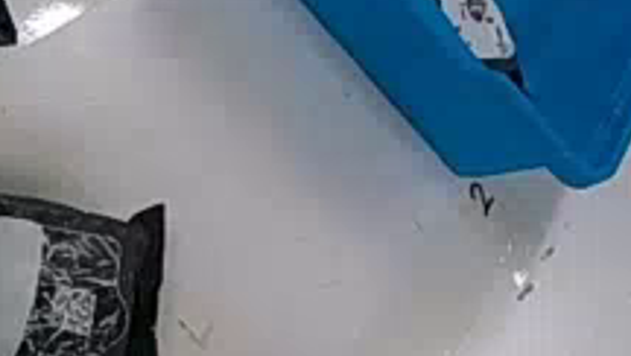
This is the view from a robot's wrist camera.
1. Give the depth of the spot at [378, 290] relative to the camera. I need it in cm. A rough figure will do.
30 cm.
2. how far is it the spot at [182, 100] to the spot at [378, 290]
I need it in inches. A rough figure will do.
Around 5 in, point to point.
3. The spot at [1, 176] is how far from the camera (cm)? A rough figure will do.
Roughly 22 cm.
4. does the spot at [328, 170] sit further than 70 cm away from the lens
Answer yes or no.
no
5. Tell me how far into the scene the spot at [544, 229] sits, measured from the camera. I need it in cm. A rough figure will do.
Looks like 39 cm.
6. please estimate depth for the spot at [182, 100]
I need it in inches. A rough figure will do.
About 11 in.
